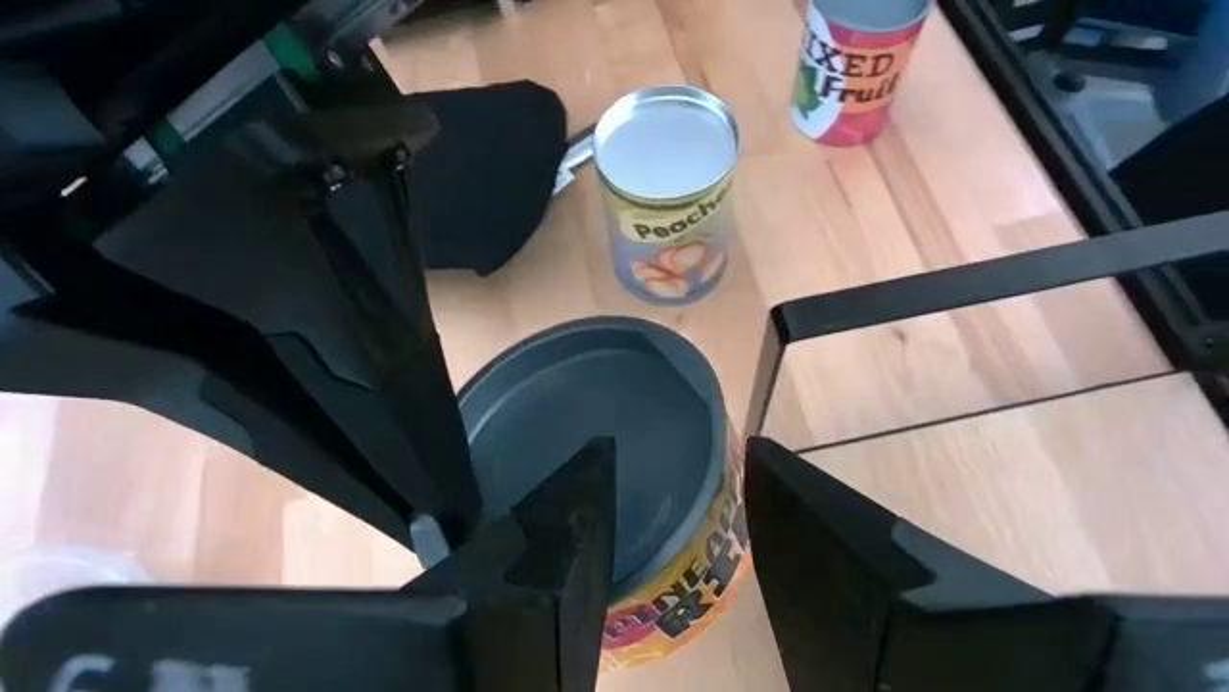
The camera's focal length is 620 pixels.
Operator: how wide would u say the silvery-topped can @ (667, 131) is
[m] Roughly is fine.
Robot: Around 0.06 metres, I'd say.
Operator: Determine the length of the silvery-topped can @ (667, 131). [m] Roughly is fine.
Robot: Approximately 0.11 metres.
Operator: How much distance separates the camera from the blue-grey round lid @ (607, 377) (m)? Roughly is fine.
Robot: The depth is 0.13 metres.
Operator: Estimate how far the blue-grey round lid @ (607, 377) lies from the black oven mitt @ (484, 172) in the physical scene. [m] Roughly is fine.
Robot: approx 0.28 metres
